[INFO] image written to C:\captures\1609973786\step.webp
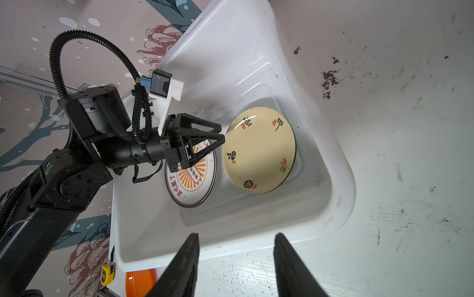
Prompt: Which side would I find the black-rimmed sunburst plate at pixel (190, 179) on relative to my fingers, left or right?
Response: Left

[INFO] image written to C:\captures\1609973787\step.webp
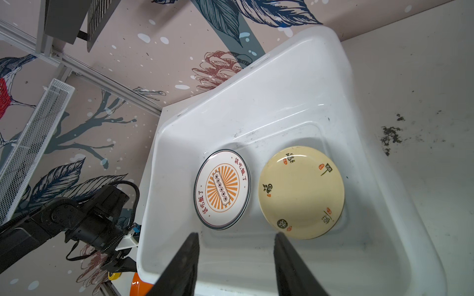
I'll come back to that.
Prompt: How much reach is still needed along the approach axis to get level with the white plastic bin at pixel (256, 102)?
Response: Approximately 28.7 centimeters

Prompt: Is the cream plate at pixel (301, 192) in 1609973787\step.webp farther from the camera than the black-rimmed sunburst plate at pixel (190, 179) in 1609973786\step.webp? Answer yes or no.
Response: No

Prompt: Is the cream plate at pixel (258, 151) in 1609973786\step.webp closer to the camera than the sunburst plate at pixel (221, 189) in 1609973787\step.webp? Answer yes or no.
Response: Yes

